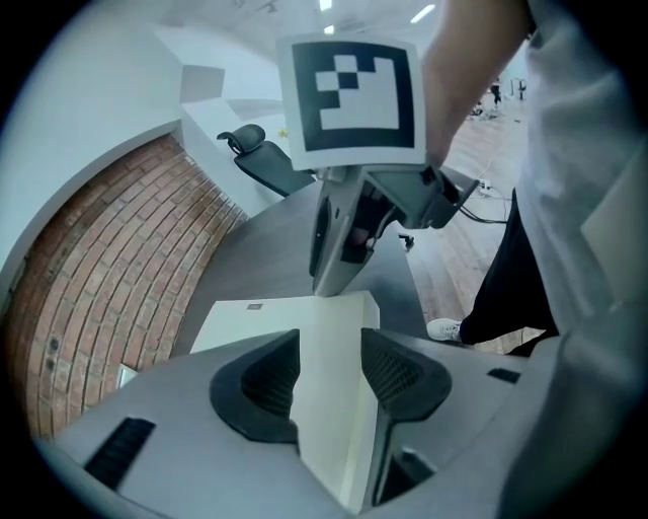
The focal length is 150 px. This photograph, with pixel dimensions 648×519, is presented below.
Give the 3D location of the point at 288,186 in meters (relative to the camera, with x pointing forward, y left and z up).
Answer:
(0.694, 0.194, 0.351)

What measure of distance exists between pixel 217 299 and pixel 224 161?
29.05 inches

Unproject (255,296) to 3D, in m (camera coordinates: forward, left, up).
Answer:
(0.309, 0.157, -0.085)

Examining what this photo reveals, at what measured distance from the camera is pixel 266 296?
0.954 ft

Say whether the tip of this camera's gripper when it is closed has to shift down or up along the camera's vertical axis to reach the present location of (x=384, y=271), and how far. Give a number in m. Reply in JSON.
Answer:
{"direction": "up", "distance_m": 0.034}

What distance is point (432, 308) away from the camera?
712mm

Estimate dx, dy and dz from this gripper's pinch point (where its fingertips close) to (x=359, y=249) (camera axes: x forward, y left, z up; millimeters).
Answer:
(15, -19, 60)

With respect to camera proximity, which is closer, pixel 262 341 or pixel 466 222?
pixel 262 341

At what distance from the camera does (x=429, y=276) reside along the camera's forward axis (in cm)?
81.6

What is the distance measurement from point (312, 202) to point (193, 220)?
0.652 metres

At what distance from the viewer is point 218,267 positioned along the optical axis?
53.4 cm

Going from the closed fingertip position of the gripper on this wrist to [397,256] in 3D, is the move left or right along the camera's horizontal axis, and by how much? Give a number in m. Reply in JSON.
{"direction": "right", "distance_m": 0.091}

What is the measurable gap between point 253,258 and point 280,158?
715 mm

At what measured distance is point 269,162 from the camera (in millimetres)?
686

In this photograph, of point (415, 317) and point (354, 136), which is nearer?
point (354, 136)

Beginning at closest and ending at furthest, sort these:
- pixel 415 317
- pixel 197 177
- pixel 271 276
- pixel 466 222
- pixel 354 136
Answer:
pixel 354 136 → pixel 415 317 → pixel 271 276 → pixel 197 177 → pixel 466 222

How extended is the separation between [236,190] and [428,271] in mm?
1273

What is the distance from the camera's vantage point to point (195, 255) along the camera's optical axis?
59.0cm

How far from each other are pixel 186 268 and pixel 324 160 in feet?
2.593

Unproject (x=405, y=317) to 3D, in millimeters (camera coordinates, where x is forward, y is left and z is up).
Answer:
(157, -89, -69)

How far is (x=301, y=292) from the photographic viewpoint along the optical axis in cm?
25.3

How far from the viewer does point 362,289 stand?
0.204 m

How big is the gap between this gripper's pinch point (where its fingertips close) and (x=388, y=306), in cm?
9.2

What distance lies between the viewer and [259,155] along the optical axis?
2.119ft

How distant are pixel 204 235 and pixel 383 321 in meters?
0.866

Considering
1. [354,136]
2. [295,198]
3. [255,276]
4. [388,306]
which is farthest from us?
[295,198]

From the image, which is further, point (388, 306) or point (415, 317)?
point (388, 306)
